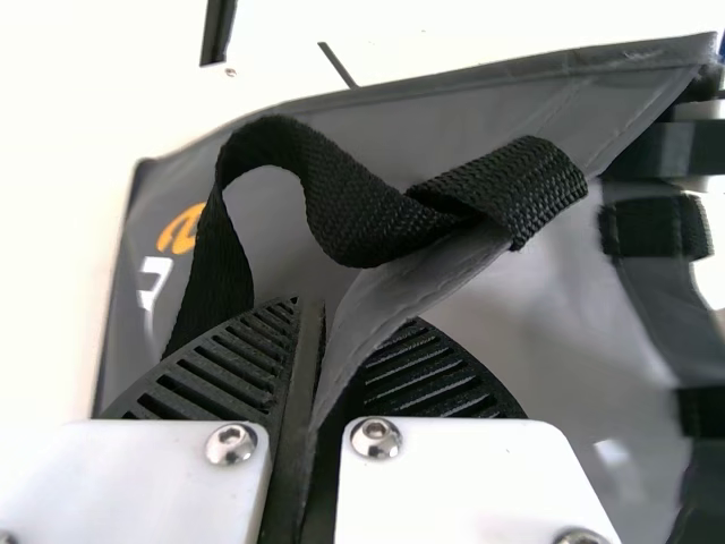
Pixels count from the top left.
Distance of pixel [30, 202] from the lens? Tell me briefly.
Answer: Roughly 430 mm.
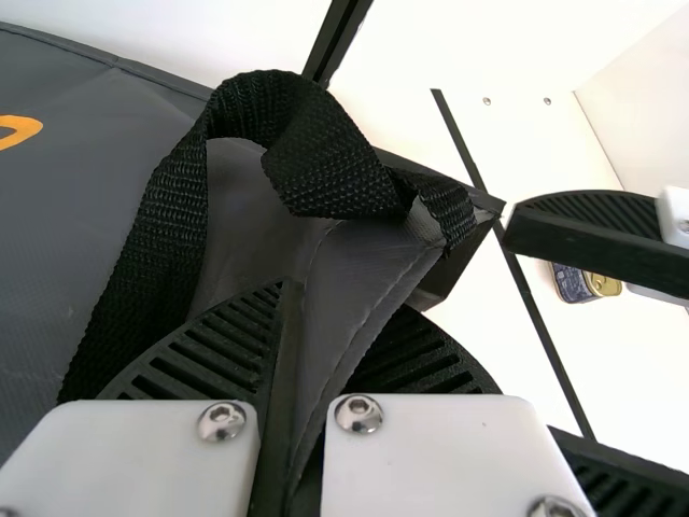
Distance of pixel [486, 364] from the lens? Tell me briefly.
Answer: Roughly 441 mm.
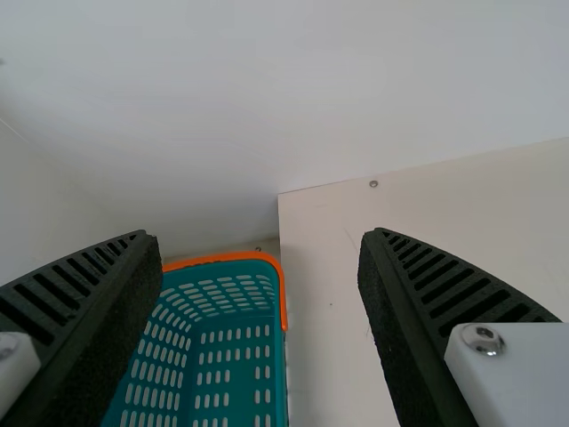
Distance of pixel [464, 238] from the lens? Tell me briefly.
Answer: Roughly 509 mm.
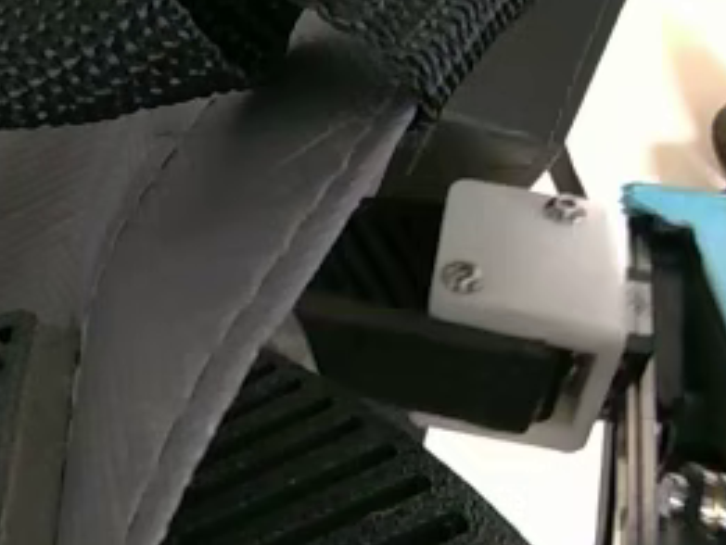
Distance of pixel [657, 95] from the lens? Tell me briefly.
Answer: Roughly 599 mm.
